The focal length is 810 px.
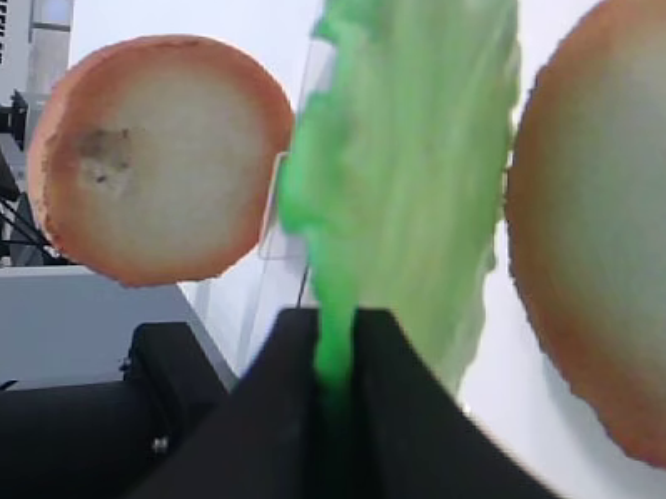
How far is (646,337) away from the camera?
0.529 feet

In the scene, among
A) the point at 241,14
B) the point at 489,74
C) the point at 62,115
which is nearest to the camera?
the point at 489,74

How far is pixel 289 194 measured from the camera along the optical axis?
10.3 cm

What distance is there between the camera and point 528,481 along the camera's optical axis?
2.97 inches

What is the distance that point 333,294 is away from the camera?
0.11 metres

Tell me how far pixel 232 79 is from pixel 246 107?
0.01 m

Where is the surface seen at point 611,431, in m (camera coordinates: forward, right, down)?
(0.169, 0.057, 0.037)

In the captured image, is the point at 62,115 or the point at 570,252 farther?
the point at 62,115

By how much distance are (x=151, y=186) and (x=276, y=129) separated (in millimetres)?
48

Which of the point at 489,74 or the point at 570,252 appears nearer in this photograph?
the point at 489,74

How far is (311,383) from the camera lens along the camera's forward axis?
0.319 feet

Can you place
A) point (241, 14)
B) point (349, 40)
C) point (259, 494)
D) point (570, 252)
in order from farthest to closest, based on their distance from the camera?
point (241, 14)
point (570, 252)
point (349, 40)
point (259, 494)

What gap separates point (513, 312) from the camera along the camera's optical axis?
0.22m

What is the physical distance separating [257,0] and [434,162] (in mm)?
245

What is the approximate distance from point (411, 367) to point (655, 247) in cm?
8.1

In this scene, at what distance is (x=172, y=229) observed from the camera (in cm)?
28.9

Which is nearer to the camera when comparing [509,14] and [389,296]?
[389,296]

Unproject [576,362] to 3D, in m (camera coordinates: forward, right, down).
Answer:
(0.175, 0.052, 0.024)

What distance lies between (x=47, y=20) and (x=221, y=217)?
2478 millimetres

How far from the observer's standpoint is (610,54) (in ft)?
0.54

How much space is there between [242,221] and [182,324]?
18.3cm

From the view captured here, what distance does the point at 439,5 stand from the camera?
5.03 inches

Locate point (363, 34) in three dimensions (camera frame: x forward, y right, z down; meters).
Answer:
(0.108, 0.004, -0.029)
